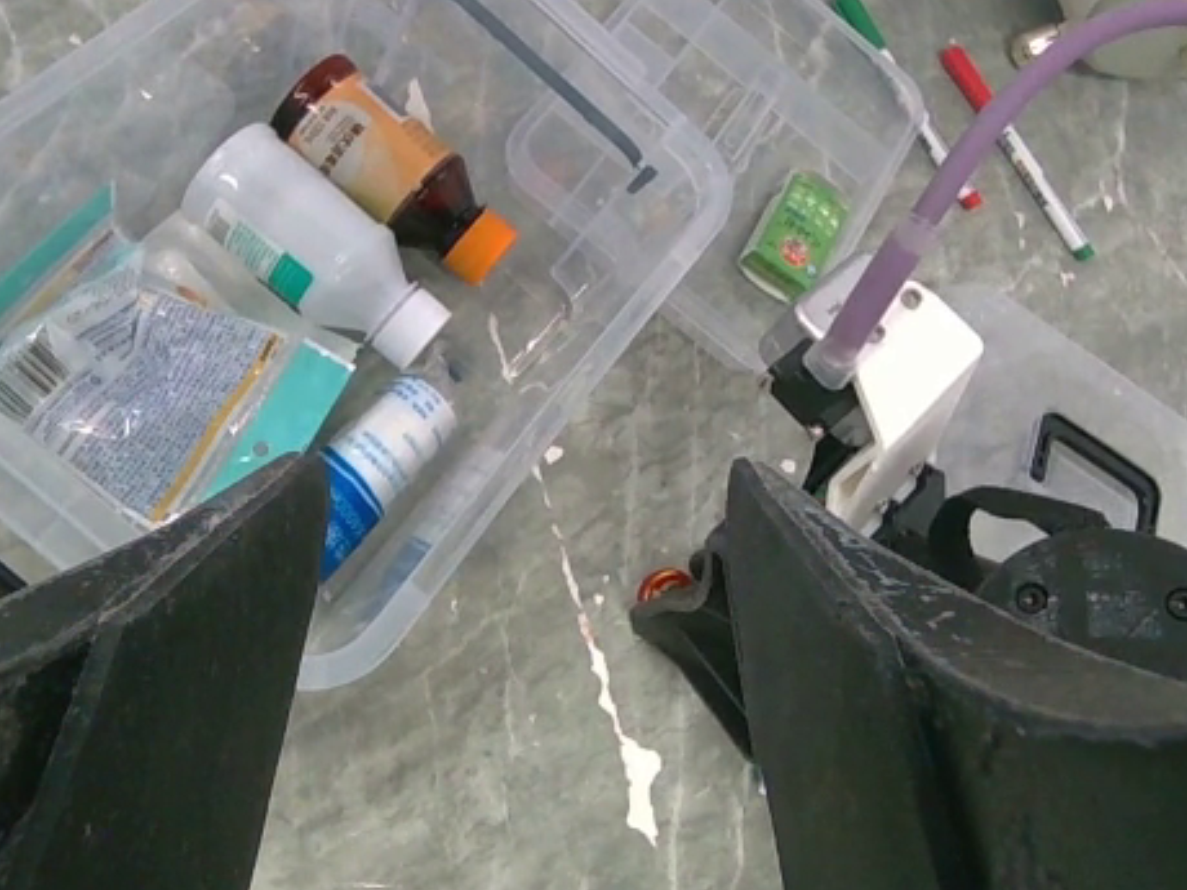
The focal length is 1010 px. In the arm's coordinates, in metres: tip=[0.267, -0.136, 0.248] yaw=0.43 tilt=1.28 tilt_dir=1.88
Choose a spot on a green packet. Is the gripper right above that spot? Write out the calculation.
Green packet: at (783, 261)
Spot straight below the gripper: (399, 599)
Offset right in the picture ~ 0.186 m
Offset up in the picture ~ 0.177 m
Picture right, in the arm's axes = (cos(yaw), sin(yaw)) = (cos(0.43), sin(0.43)) = (0.909, 0.417)
Picture up, in the arm's axes = (-sin(yaw), cos(yaw)) = (-0.417, 0.909)
Move = offset right * picture right + offset up * picture up = 0.186 * (0.909, 0.417) + 0.177 * (-0.417, 0.909) = (0.095, 0.238) m
Goal = tip + move = (0.267, -0.136) + (0.095, 0.238) = (0.362, 0.102) m
Distance to move = sqrt(0.095**2 + 0.238**2) = 0.256 m
Lined up (within 0.02 m)? 0.256 >= 0.02, so no
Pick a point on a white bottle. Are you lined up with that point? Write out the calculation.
White bottle: at (267, 205)
Spot straight below the gripper: (399, 599)
Offset right in the picture ~ -0.041 m
Offset up in the picture ~ 0.146 m
Picture right, in the arm's axes = (cos(yaw), sin(yaw)) = (cos(0.43), sin(0.43)) = (0.909, 0.417)
Picture up, in the arm's axes = (-sin(yaw), cos(yaw)) = (-0.417, 0.909)
Move = offset right * picture right + offset up * picture up = -0.041 * (0.909, 0.417) + 0.146 * (-0.417, 0.909) = (-0.098, 0.116) m
Goal = tip + move = (0.267, -0.136) + (-0.098, 0.116) = (0.169, -0.020) m
Distance to move = sqrt((-0.098)**2 + 0.116**2) = 0.152 m
Lined up (within 0.02 m)? 0.152 >= 0.02, so no
